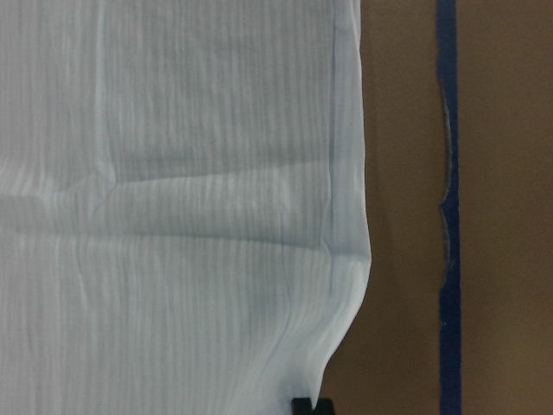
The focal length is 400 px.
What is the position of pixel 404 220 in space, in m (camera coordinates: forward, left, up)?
(0.192, -0.061, -0.007)

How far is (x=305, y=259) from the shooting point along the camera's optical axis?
0.19m

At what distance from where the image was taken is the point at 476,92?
0.19 m

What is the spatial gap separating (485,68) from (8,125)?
0.796ft

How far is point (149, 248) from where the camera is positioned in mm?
202

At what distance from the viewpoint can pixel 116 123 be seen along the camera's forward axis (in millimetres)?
205

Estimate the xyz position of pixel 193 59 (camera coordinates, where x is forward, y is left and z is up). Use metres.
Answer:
(0.204, 0.043, 0.075)

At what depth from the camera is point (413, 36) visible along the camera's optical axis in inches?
7.67

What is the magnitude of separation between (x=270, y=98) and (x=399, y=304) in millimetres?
118

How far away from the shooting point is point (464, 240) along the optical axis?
0.19 meters

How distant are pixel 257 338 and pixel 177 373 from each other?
4.5cm

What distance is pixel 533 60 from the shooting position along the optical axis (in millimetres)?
190

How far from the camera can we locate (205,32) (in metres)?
0.20

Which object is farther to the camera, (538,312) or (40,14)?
(40,14)

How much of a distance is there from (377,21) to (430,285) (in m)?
0.13

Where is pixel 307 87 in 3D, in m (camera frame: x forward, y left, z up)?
(0.197, -0.015, 0.059)

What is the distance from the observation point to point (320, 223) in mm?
194

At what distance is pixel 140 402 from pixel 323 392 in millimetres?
92

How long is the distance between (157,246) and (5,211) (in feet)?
0.27
